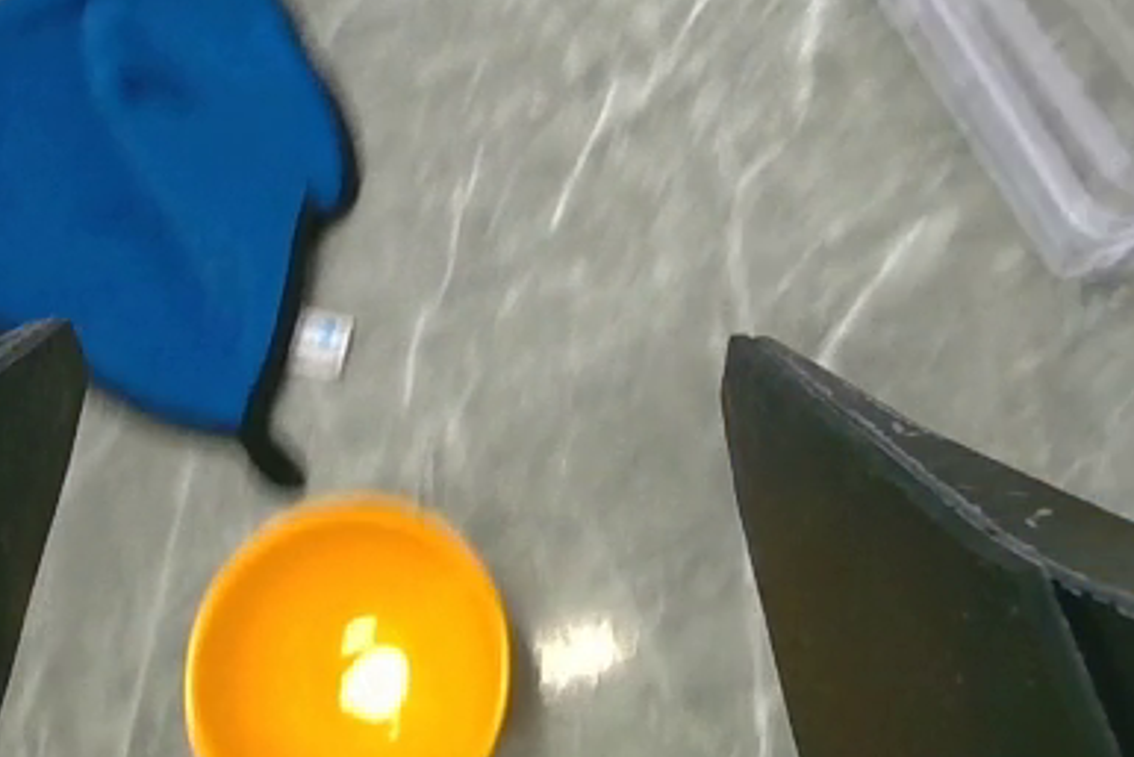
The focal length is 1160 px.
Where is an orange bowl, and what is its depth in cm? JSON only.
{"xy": [346, 655], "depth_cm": 42.4}
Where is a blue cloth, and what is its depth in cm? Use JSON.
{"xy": [116, 154], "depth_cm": 56.7}
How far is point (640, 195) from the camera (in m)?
0.515
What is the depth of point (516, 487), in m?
0.462
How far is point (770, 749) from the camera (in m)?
0.402
